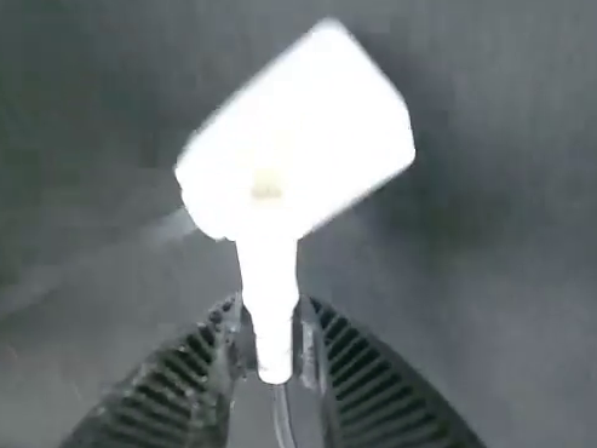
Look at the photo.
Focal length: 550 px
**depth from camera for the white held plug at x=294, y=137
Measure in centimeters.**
That's 12 centimeters.

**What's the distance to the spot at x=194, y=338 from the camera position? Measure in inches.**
Maybe 4 inches.

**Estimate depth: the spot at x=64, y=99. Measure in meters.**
The depth is 0.14 meters.

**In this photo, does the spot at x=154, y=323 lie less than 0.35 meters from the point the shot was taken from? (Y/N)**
Y.

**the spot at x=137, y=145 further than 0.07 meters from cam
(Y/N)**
Y.

